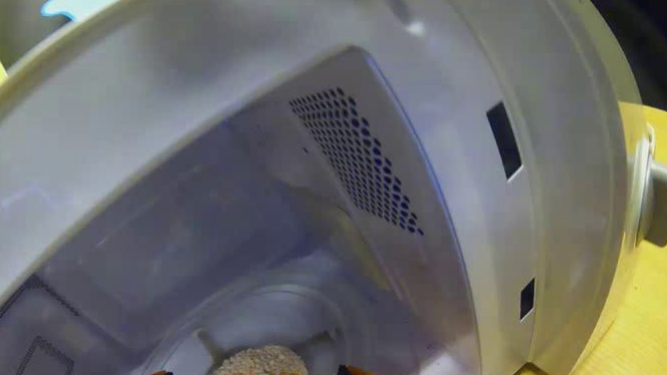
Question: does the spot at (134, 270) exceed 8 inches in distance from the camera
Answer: yep

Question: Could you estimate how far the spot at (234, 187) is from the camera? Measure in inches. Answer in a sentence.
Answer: The camera is separated from the spot at (234, 187) by 11.6 inches.

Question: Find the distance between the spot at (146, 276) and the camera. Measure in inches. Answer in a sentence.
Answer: The image puts the spot at (146, 276) at a depth of 10.4 inches.

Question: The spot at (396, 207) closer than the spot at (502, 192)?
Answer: nope

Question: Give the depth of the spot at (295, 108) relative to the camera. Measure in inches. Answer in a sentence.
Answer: Relative to the camera, the spot at (295, 108) sits at a depth of 5.1 inches.

